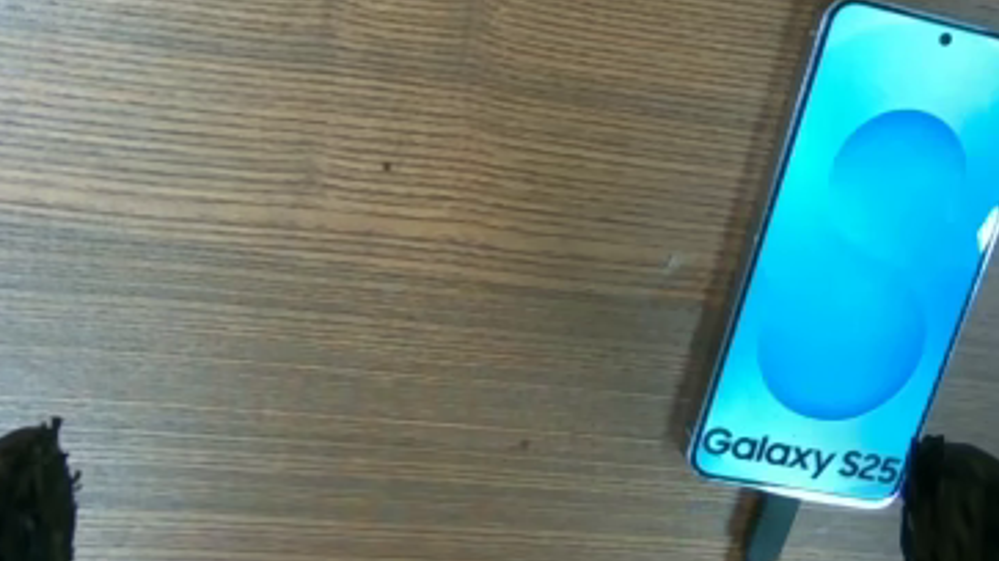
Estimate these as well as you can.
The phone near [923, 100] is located 19.5 cm from the end effector's fingertips.
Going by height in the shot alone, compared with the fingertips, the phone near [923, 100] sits higher.
